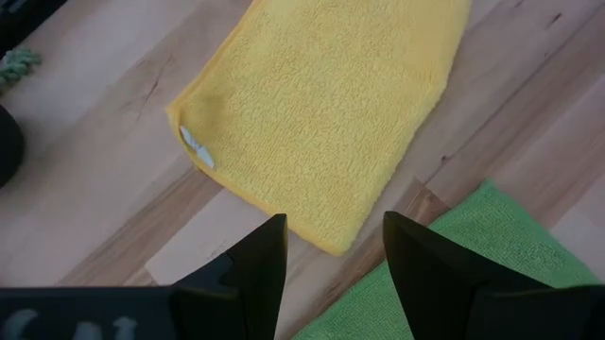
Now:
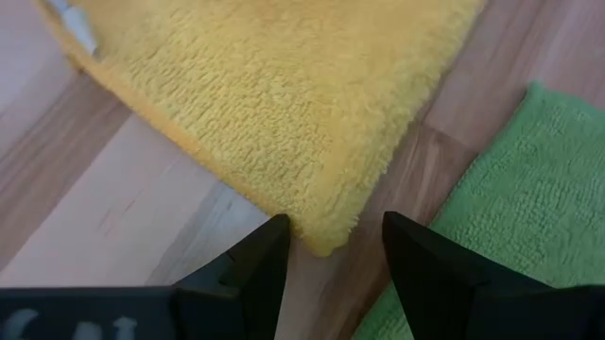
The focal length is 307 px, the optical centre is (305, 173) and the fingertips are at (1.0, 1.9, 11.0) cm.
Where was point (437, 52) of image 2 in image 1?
[448, 142]
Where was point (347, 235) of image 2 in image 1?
[350, 244]
